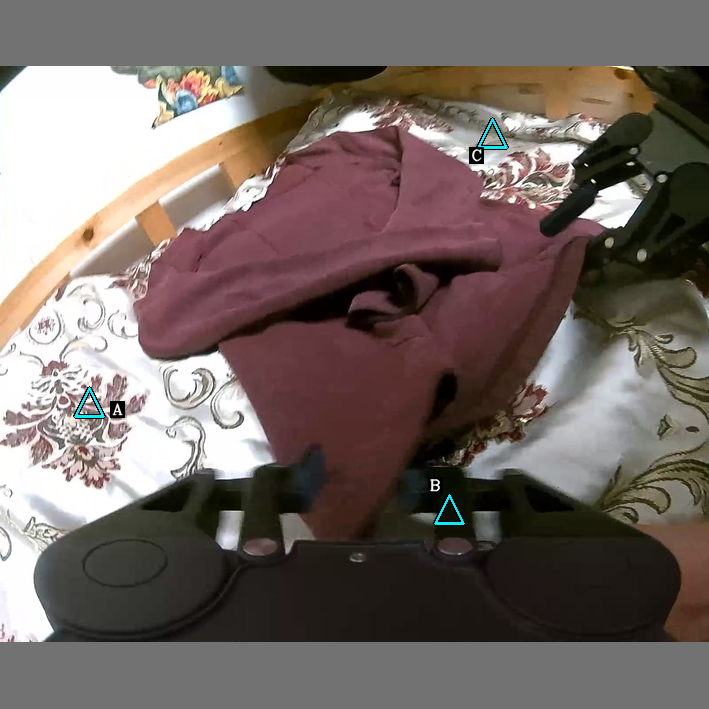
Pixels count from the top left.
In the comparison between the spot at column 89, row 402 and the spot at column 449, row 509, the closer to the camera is the spot at column 449, row 509.
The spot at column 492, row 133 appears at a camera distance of 43.9 centimeters.
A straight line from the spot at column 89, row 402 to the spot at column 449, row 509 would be 33.7 centimeters long.
